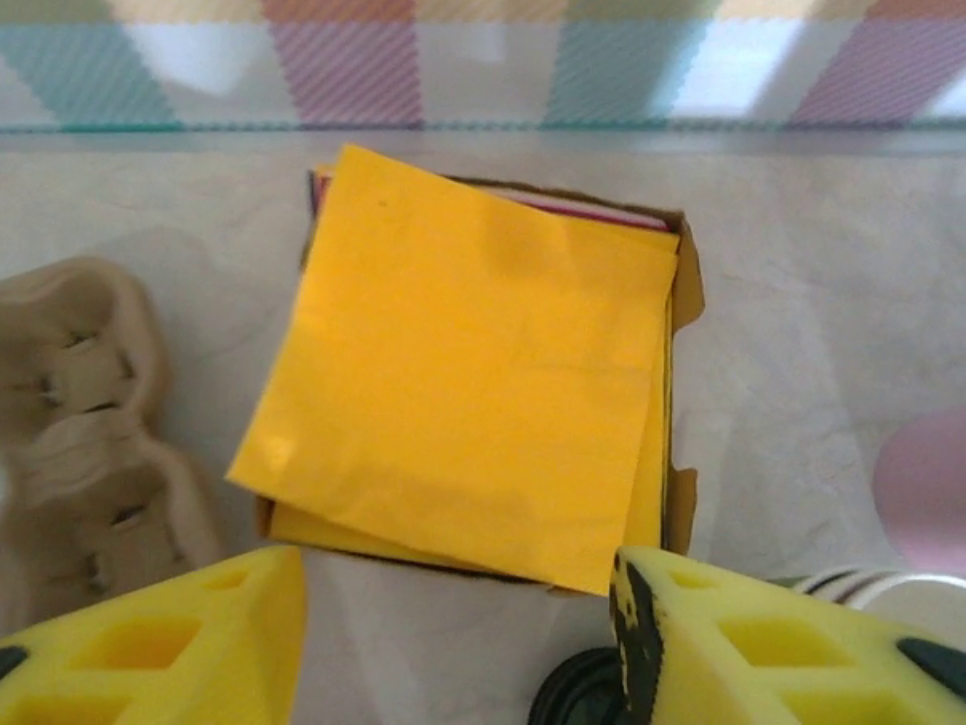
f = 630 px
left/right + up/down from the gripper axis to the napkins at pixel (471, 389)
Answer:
1.0 centimeters to the right and 10.1 centimeters down
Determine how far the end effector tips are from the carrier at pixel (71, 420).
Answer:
29.2 centimeters
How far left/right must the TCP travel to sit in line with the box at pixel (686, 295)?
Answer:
13.1 centimeters to the right
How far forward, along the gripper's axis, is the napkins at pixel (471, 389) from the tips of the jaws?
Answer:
22.7 centimeters
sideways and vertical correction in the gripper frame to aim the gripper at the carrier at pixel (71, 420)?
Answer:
19.2 centimeters to the left and 10.1 centimeters down
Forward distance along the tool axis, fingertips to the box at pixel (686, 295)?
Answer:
25.9 centimeters
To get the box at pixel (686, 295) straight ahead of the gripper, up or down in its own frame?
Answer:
down
